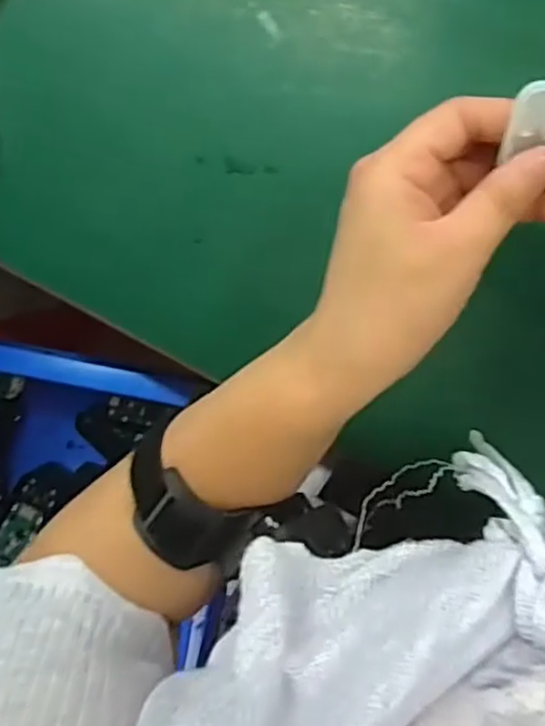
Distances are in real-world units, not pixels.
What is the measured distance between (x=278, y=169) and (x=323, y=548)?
19.6 cm

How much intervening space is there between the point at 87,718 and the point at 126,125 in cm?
27.8

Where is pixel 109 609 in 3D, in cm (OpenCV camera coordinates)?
(-6.3, 9.4, 31.2)

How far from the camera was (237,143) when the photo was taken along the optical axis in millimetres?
374

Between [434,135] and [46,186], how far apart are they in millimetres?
254

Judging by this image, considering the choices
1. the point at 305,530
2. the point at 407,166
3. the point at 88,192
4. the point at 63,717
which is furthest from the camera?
the point at 88,192

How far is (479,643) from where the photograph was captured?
0.721ft

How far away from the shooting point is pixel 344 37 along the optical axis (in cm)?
34.9

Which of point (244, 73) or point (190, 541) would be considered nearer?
point (190, 541)

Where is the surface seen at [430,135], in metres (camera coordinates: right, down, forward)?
(0.056, -0.081, 0.231)

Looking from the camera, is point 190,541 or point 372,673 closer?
point 372,673

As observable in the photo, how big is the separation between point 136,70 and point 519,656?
0.332 meters

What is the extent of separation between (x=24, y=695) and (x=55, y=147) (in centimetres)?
27.0

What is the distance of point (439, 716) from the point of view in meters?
0.211

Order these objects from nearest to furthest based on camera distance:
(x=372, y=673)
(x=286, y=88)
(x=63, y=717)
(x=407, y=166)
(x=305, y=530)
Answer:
(x=372, y=673) → (x=407, y=166) → (x=63, y=717) → (x=305, y=530) → (x=286, y=88)

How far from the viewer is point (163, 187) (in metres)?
0.389

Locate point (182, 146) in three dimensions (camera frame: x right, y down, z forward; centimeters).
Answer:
(-5.1, -12.4, 38.2)

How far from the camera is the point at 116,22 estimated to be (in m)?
0.375

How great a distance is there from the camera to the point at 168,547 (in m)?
0.307

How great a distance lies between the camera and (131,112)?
1.255ft

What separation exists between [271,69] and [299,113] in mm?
29

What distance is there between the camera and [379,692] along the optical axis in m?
0.200

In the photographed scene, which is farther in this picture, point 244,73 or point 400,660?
point 244,73
